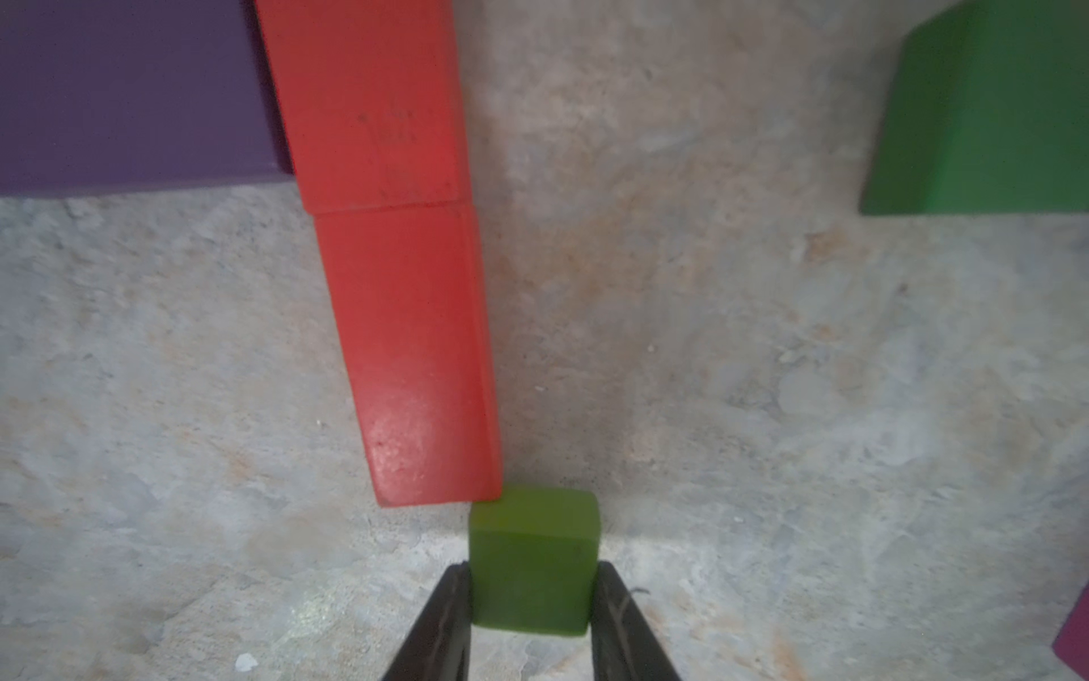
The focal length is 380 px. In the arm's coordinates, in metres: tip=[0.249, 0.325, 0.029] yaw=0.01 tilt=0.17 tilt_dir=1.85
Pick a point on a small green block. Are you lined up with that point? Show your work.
Small green block: at (532, 549)
Going straight down, the gripper lands at: (531, 575)
Offset right in the image ≈ 0.000 m
Offset up in the image ≈ 0.013 m
Image right, in the arm's axes = (cos(yaw), sin(yaw)) = (cos(0.01), sin(0.01)) = (1.000, 0.010)
Image up, in the arm's axes = (-sin(yaw), cos(yaw)) = (-0.010, 1.000)
Move = offset right · image right + offset up · image up = 0.000 · (1.000, 0.010) + 0.013 · (-0.010, 1.000) = (0.000, 0.013) m
Target = tip + move = (0.249, 0.325) + (0.000, 0.013) = (0.249, 0.338) m
Length of the move = √(0.000² + 0.013²) = 0.013 m
Lined up (within 0.02 m)? 0.013 < 0.02, so yes
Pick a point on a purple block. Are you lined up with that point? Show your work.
Purple block: at (129, 94)
Going straight down, the gripper lands at: (531, 575)
Offset right in the image ≈ -0.069 m
Offset up in the image ≈ 0.097 m
Image right, in the arm's axes = (cos(yaw), sin(yaw)) = (cos(0.01), sin(0.01)) = (1.000, 0.010)
Image up, in the arm's axes = (-sin(yaw), cos(yaw)) = (-0.010, 1.000)
Move = offset right · image right + offset up · image up = -0.069 · (1.000, 0.010) + 0.097 · (-0.010, 1.000) = (-0.070, 0.096) m
Target = tip + move = (0.249, 0.325) + (-0.070, 0.096) = (0.179, 0.421) m
Length of the move = √((-0.070)² + 0.096²) = 0.119 m
Lined up (within 0.02 m)? 0.119 ≥ 0.02, so no
